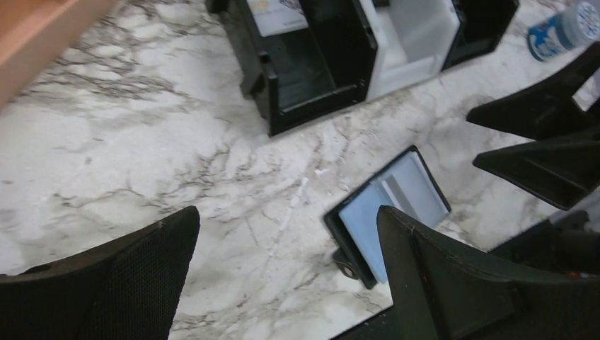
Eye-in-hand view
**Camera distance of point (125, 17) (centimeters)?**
28.2cm

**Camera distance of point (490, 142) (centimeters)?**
45.5cm

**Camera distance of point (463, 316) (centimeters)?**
7.3cm

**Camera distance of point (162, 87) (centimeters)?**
28.8cm

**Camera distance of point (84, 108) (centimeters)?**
26.3cm

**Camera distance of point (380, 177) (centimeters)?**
36.2cm

